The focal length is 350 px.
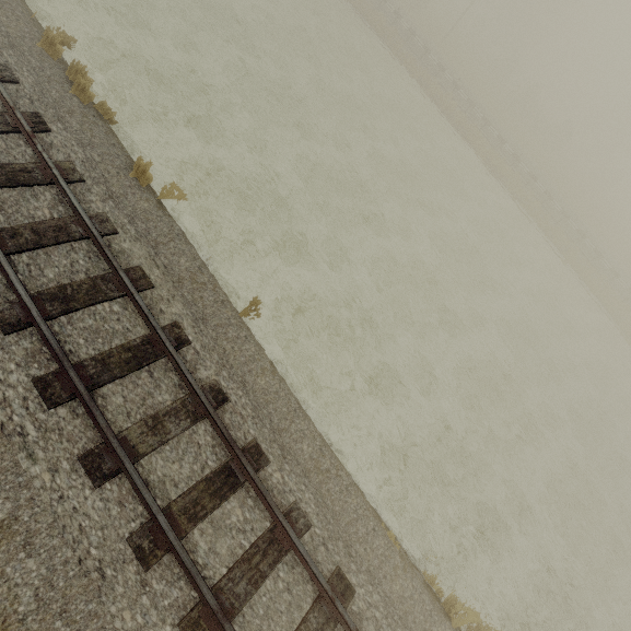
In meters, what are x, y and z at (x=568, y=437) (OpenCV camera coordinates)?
(10.74, 5.21, 14.79)

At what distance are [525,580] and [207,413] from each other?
34.7ft

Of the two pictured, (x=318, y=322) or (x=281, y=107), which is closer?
(x=318, y=322)

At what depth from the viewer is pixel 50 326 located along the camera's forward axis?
5937mm

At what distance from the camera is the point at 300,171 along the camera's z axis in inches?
567

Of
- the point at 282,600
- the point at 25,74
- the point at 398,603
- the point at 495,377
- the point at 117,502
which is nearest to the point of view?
the point at 117,502

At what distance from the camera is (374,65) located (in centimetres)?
2536

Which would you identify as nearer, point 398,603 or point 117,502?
point 117,502

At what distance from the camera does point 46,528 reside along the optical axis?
15.9 ft

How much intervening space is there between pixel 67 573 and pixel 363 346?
8.76 meters

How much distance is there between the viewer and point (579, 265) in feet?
86.2

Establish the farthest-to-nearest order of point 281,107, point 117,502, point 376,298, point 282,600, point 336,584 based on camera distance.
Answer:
point 281,107, point 376,298, point 336,584, point 282,600, point 117,502

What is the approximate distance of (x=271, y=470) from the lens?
6.69 meters

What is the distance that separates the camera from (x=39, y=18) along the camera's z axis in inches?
423

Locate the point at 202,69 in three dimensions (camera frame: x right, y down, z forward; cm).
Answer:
(-452, -987, 1422)

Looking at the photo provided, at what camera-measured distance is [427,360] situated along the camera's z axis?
12758mm

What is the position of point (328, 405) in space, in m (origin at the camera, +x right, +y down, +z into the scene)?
(0.36, 2.48, 9.65)

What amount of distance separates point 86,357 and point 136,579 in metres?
3.50

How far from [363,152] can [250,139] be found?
678 cm

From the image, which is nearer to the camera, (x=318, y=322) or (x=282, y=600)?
(x=282, y=600)

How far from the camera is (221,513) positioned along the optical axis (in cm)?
590
